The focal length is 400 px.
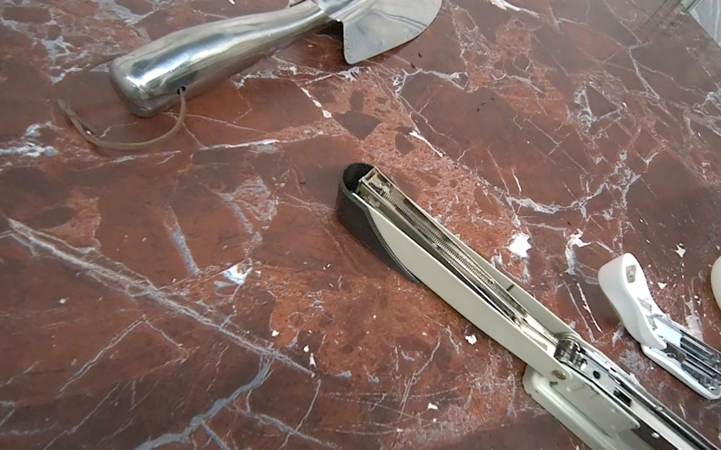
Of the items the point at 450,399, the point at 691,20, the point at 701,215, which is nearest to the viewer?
the point at 450,399

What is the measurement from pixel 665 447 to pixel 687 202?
0.250 meters

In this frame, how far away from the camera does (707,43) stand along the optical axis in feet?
1.875

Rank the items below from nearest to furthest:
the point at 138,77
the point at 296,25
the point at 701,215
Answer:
1. the point at 138,77
2. the point at 296,25
3. the point at 701,215

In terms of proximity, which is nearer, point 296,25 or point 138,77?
point 138,77

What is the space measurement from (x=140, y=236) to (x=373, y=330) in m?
0.115

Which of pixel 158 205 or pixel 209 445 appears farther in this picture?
pixel 158 205

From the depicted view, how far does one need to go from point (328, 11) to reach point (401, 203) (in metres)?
0.149

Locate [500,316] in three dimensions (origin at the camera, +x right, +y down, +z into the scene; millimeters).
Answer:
(69, 43, 188)

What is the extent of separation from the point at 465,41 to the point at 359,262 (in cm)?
24.9

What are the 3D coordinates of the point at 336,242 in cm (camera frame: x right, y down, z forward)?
(-1.2, 0.9, 21.7)

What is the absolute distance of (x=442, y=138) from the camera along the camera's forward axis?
11.20 inches

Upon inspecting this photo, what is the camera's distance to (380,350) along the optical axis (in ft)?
0.625

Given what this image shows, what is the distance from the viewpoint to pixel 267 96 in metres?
0.258

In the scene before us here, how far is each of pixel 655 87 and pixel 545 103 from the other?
19.4 centimetres

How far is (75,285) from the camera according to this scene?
0.172m

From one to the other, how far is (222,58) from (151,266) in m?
0.114

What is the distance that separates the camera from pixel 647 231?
296mm

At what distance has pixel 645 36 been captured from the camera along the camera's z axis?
1.662 feet

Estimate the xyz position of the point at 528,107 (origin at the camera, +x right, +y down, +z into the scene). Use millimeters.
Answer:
(146, -94, 337)

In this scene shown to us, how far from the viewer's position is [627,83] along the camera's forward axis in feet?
1.377

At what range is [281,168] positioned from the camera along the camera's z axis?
233 mm

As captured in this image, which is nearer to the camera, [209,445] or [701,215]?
[209,445]
